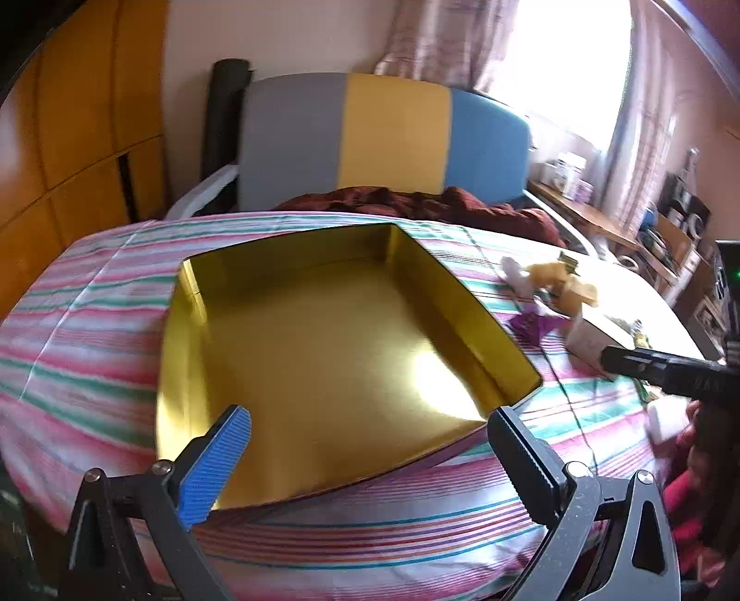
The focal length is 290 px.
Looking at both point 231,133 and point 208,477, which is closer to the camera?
point 208,477

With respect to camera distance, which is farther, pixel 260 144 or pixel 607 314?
pixel 260 144

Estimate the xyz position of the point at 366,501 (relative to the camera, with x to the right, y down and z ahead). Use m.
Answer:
(-0.001, 0.122, 0.168)

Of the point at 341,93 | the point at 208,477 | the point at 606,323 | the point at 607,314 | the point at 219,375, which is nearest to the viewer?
the point at 208,477

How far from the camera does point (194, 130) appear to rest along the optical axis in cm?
89.9

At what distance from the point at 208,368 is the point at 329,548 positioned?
186mm

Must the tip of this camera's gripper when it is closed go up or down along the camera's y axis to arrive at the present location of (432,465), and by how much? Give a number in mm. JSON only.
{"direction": "down", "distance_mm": 69}

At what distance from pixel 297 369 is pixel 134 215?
1155 millimetres

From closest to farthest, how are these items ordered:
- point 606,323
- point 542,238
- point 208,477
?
point 208,477 → point 606,323 → point 542,238

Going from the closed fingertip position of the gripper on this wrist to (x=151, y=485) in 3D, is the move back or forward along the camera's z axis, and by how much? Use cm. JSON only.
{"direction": "back", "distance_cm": 7.8}

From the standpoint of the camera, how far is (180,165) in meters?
0.993

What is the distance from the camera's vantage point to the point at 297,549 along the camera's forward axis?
0.453ft

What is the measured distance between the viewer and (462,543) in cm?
14.7

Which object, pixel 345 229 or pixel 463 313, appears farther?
pixel 345 229

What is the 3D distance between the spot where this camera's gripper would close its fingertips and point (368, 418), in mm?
98

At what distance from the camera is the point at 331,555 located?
138mm

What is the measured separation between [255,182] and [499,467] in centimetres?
106.6

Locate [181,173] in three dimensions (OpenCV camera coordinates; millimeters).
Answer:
(-906, -732, 1022)

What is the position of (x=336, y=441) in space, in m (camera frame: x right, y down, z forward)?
(-0.024, 0.089, 0.202)

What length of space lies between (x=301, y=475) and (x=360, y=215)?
446 millimetres

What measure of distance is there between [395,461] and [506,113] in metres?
1.231

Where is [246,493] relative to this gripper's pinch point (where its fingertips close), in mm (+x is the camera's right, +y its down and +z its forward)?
(-85, 85, 32)

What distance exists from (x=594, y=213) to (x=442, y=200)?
37.24 inches

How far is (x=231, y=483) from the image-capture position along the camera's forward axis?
16.5 cm

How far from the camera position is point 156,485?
5.2 centimetres

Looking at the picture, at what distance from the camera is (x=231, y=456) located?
8.8 cm

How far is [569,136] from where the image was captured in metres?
1.015
